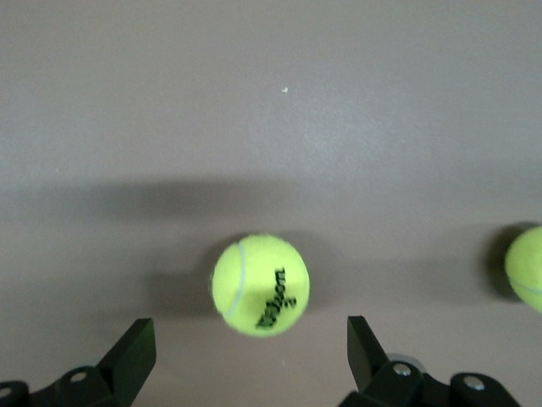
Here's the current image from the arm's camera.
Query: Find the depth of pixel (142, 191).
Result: Roughly 25.0 centimeters from the viewpoint.
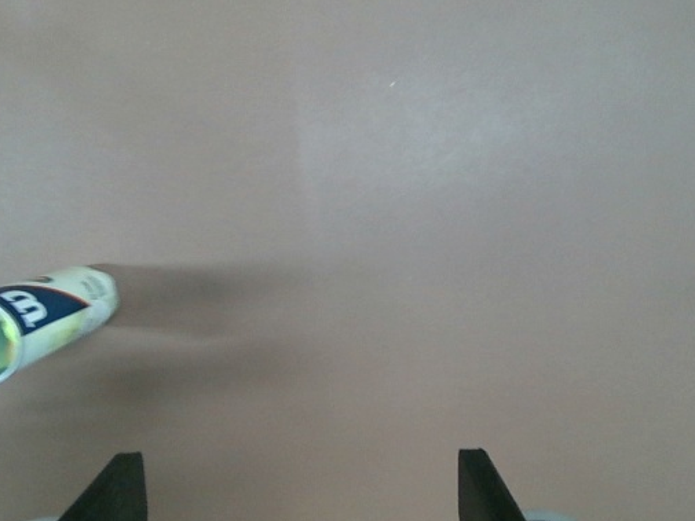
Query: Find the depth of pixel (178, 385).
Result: Roughly 62.8 centimeters from the viewpoint.
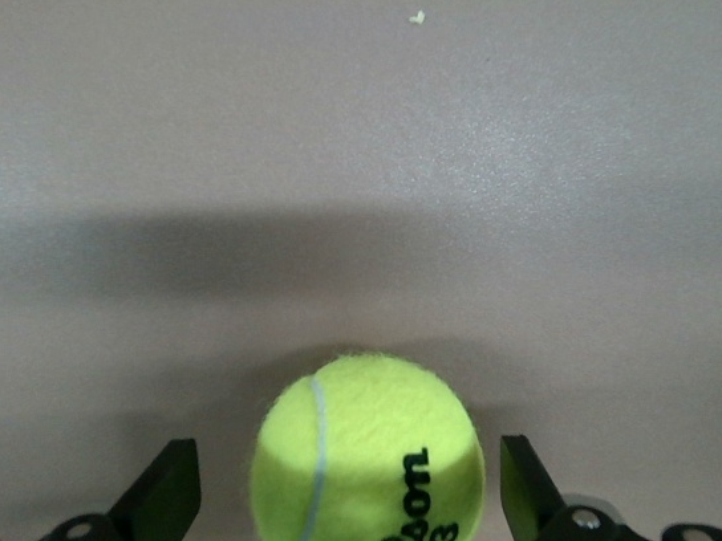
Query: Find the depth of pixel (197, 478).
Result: Roughly 15.2 centimeters from the viewpoint.
